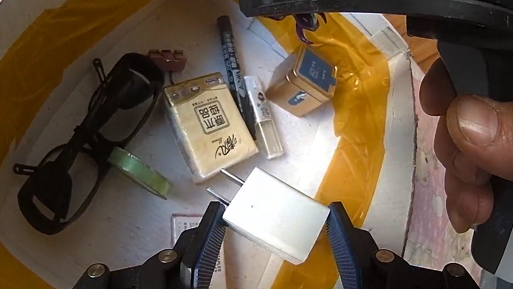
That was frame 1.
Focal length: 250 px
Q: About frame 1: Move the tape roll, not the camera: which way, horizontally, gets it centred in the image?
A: right
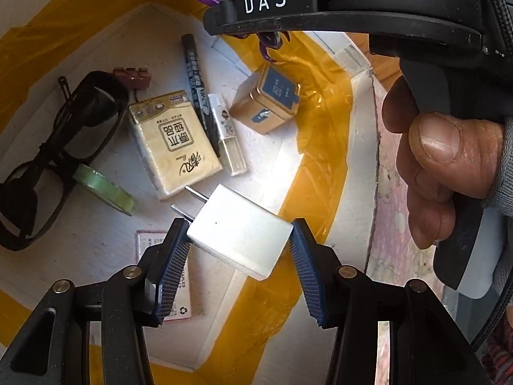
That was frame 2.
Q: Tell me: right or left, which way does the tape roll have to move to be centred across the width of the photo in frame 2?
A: right
